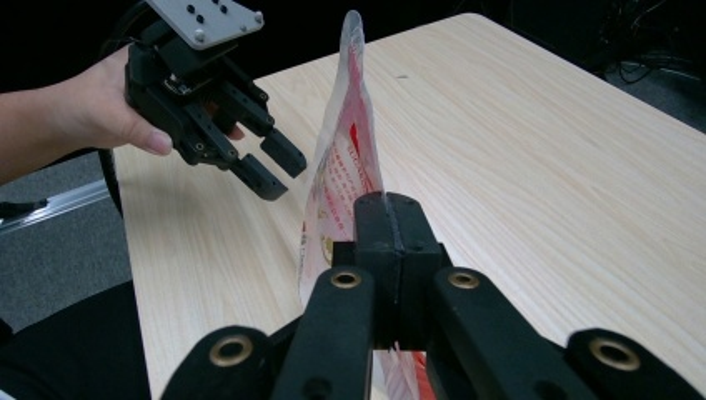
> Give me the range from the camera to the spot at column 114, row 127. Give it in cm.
Approximately 25.1 centimeters
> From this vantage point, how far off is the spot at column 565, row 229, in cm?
Approximately 33.2 centimeters
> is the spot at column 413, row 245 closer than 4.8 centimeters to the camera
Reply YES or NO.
NO
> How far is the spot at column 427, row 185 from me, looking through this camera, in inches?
Approximately 14.7 inches
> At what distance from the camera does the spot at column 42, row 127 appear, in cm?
Approximately 27.9 centimeters
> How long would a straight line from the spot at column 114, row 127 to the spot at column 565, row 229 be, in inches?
Approximately 14.9 inches
